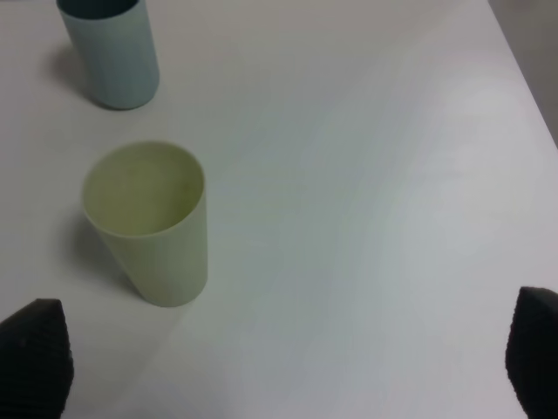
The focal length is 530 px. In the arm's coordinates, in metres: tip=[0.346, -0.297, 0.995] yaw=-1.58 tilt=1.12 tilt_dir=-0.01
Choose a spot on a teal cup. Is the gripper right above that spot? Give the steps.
Teal cup: pixel (109, 30)
Going straight down, the gripper lands: below the picture
Error right in the picture ~ -0.129 m
Error up in the picture ~ 0.337 m
Picture right, in the arm's axes = (cos(yaw), sin(yaw)) = (cos(-1.58), sin(-1.58)) = (-0.009, -1.000)
Picture up, in the arm's axes = (-sin(yaw), cos(yaw)) = (1.000, -0.009)
Move = error right * picture right + error up * picture up = -0.129 * (-0.009, -1.000) + 0.337 * (1.000, -0.009) = (0.338, 0.126) m
Goal = tip + move = (0.346, -0.297) + (0.338, 0.126) = (0.684, -0.171) m
Distance to move = sqrt(0.338**2 + 0.126**2) = 0.361 m
Lined up (within 0.02 m)? 0.361 >= 0.02, so no
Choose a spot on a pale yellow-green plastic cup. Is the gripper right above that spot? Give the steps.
Pale yellow-green plastic cup: pixel (144, 192)
Going straight down, the gripper lands: below the picture
Error right in the picture ~ -0.087 m
Error up in the picture ~ 0.196 m
Picture right, in the arm's axes = (cos(yaw), sin(yaw)) = (cos(-1.58), sin(-1.58)) = (-0.009, -1.000)
Picture up, in the arm's axes = (-sin(yaw), cos(yaw)) = (1.000, -0.009)
Move = error right * picture right + error up * picture up = -0.087 * (-0.009, -1.000) + 0.196 * (1.000, -0.009) = (0.197, 0.085) m
Goal = tip + move = (0.346, -0.297) + (0.197, 0.085) = (0.543, -0.212) m
Distance to move = sqrt(0.197**2 + 0.085**2) = 0.215 m
Lined up (within 0.02 m)? 0.215 >= 0.02, so no
